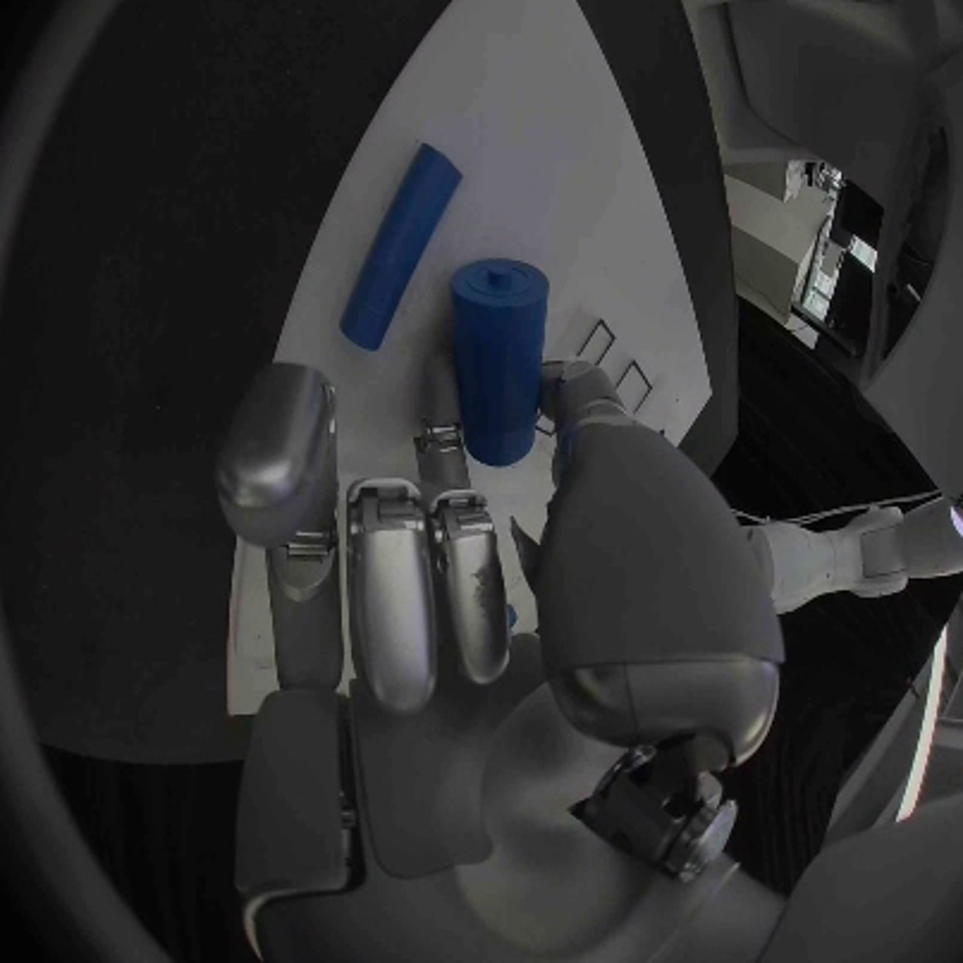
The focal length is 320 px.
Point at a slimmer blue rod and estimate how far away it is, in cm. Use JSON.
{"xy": [400, 242], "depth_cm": 7.7}
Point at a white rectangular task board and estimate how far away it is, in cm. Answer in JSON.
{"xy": [522, 94], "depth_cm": 8.2}
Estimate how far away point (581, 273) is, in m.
0.139
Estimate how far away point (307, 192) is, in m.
0.070
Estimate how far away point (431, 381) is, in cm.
12.3
